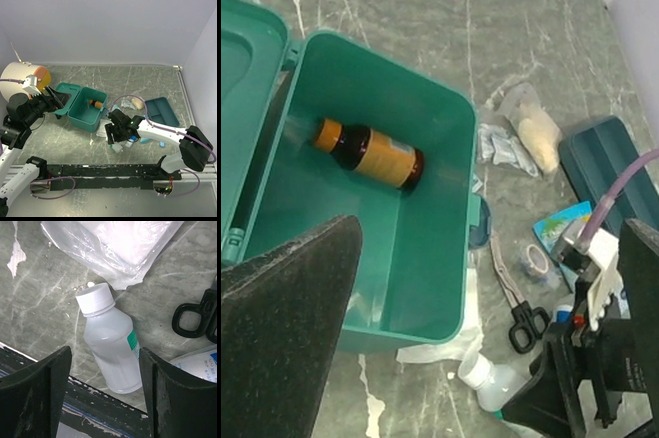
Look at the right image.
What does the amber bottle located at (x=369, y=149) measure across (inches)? About 1.7 inches.
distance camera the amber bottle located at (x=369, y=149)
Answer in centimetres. About 45.6 centimetres.
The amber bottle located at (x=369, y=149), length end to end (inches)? About 4.0 inches.
